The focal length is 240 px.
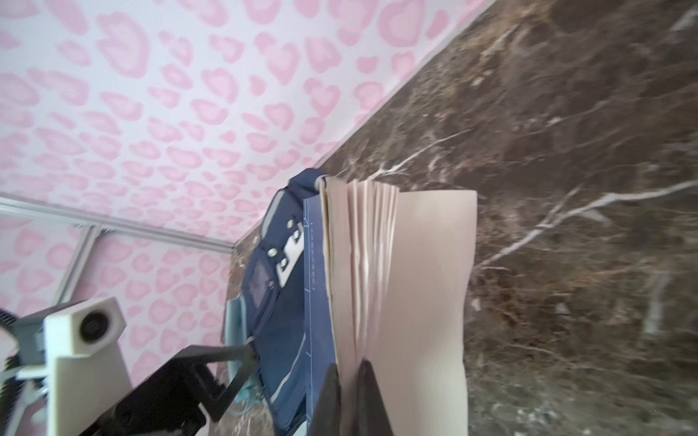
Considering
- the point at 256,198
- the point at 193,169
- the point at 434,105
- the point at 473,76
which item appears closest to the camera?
the point at 473,76

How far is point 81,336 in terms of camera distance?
0.169 meters

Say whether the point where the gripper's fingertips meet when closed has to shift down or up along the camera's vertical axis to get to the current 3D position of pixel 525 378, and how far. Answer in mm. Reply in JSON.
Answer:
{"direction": "down", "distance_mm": 78}

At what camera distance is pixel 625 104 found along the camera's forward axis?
0.205 m

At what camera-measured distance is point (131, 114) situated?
18.89 inches

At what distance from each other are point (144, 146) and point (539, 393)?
755 mm

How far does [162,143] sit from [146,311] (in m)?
0.516

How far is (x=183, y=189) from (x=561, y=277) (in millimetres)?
794

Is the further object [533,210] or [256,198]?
[256,198]

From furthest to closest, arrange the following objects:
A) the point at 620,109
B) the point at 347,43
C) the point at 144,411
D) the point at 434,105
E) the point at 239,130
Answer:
the point at 239,130 → the point at 347,43 → the point at 434,105 → the point at 620,109 → the point at 144,411

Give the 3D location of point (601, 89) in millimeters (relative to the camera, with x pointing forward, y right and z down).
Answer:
(219, 229, -108)

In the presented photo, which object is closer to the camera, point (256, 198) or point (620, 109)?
point (620, 109)

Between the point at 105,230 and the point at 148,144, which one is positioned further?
the point at 105,230

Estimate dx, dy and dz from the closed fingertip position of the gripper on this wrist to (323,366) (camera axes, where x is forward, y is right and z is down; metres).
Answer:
(0.044, -0.012, 0.028)

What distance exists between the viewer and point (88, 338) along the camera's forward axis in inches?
6.83

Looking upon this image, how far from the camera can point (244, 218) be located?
821 millimetres

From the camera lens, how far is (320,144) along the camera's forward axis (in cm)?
57.2

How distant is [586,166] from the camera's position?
0.702ft

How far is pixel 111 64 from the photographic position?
401mm

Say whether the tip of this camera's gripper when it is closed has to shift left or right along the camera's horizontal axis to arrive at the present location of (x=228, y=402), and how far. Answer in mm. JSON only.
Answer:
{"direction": "left", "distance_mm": 102}

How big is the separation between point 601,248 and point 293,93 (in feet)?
1.549

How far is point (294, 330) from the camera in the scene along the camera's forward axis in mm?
400

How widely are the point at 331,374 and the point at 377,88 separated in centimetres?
48.0

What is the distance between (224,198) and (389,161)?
0.538m

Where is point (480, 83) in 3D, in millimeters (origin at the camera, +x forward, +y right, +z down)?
(312, 171, -160)

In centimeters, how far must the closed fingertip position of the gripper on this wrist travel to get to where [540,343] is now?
20.7

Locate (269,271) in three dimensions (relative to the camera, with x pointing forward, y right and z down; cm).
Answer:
(50.3, -15.8, 10.4)
